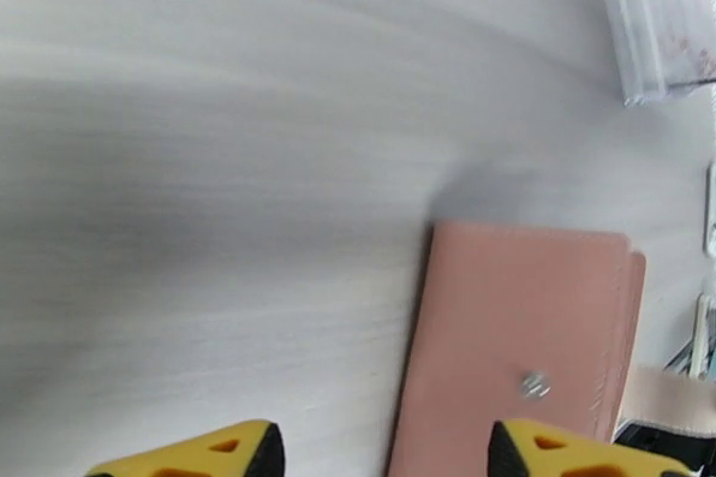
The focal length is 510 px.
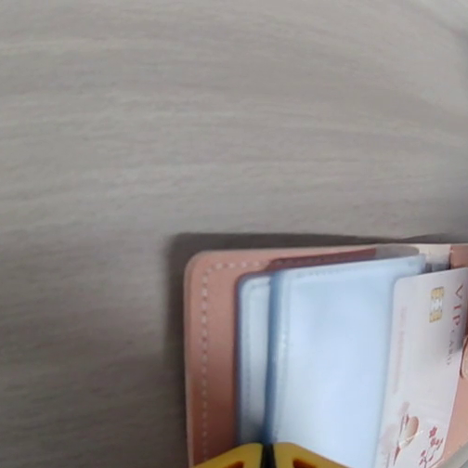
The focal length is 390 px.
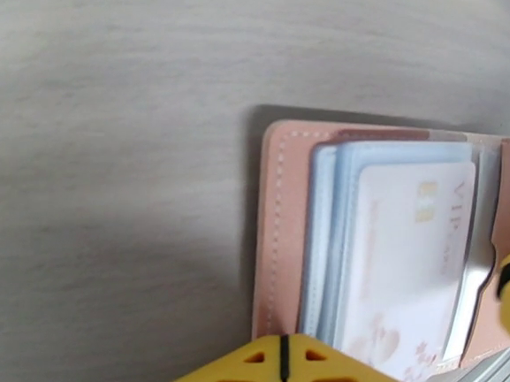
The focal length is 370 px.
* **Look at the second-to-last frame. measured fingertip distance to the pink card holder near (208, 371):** 3.1 cm.
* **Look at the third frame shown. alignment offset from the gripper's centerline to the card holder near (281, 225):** 0.0 cm left; 3.4 cm up.
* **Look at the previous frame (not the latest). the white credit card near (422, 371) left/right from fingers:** 5.6 cm right.
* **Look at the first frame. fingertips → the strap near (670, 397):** 11.8 cm.
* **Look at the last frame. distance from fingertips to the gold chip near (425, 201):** 5.9 cm.
